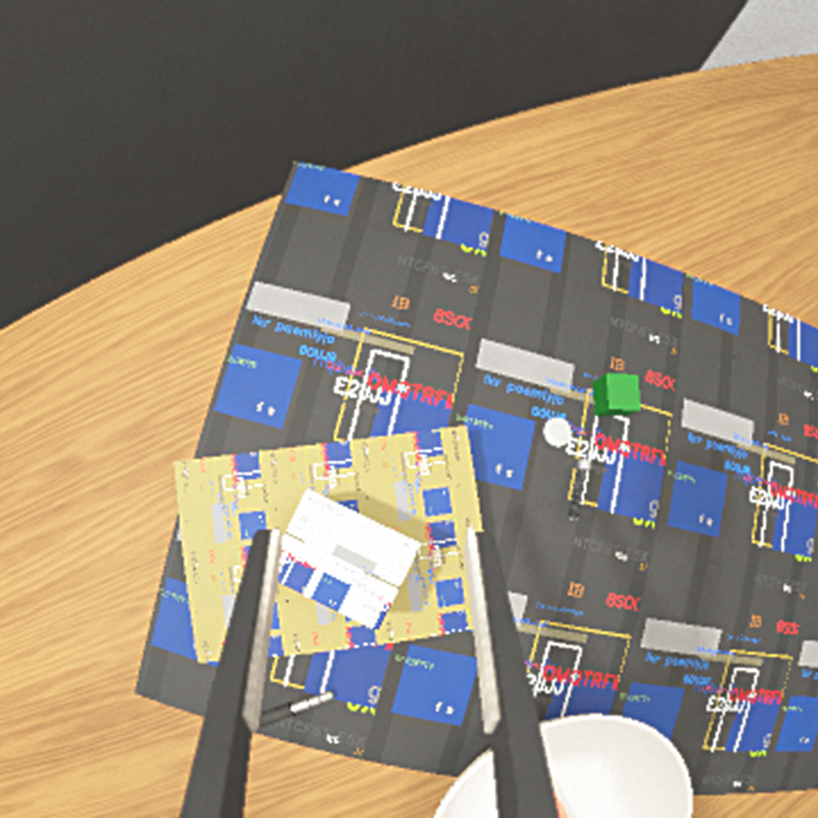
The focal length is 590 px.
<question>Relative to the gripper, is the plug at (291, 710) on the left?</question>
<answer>Yes.</answer>
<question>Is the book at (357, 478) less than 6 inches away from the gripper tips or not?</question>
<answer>No.</answer>
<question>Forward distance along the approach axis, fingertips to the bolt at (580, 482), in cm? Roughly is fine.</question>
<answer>20 centimetres.</answer>
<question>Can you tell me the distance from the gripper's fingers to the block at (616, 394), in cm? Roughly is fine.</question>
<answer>32 centimetres.</answer>
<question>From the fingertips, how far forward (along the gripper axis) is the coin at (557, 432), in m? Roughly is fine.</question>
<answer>0.23 metres.</answer>
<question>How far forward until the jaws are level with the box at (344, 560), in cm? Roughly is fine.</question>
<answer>10 centimetres.</answer>
